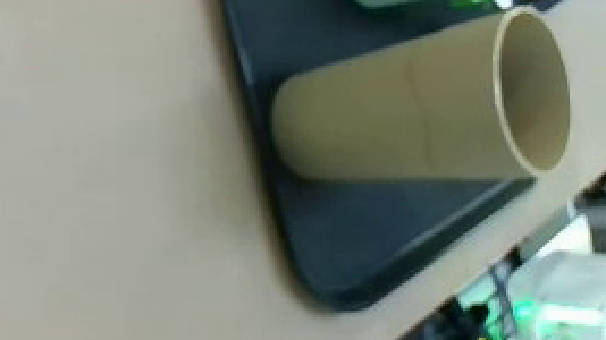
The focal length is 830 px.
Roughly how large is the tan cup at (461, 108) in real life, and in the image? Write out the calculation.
Real span ≈ 16.7 cm
Opposite edges: (282, 153), (566, 82)
Span in pixels = √((566 − 282)² + (153 − 82)²) = 293 px
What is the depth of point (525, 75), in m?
0.445
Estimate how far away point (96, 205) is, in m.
0.392
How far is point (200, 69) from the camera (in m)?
0.453
